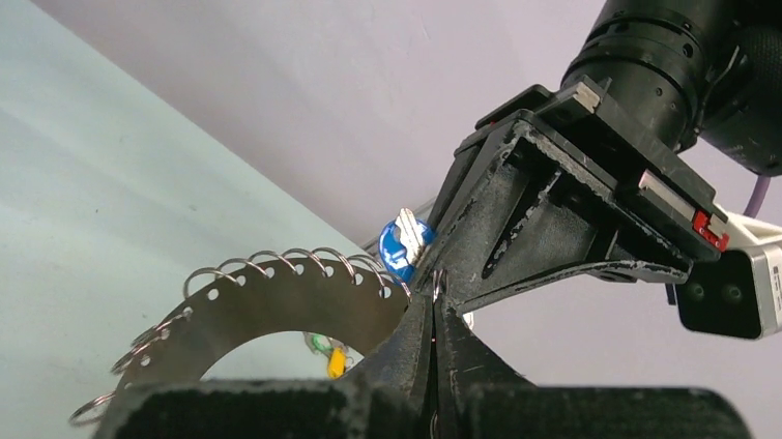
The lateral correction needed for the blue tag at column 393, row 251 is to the left.
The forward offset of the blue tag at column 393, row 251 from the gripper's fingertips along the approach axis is 2.3 centimeters.
